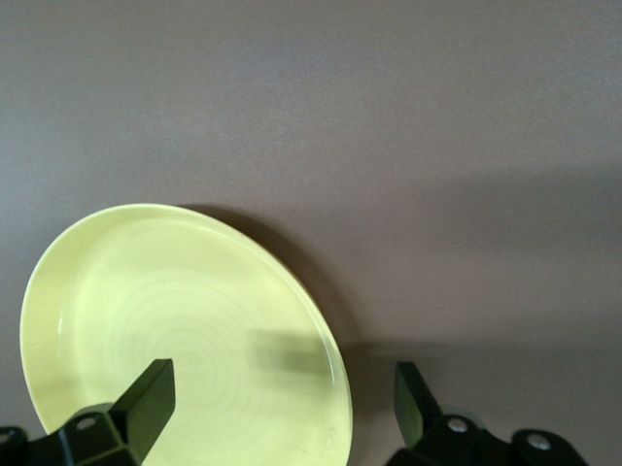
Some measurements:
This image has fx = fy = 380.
In the pointing direction, the distance still to close between the jaws and the yellow plate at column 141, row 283 is 1.4 inches.
Relative to where the gripper currently aims, the yellow plate lies 3.1 inches left and 1.2 inches up.
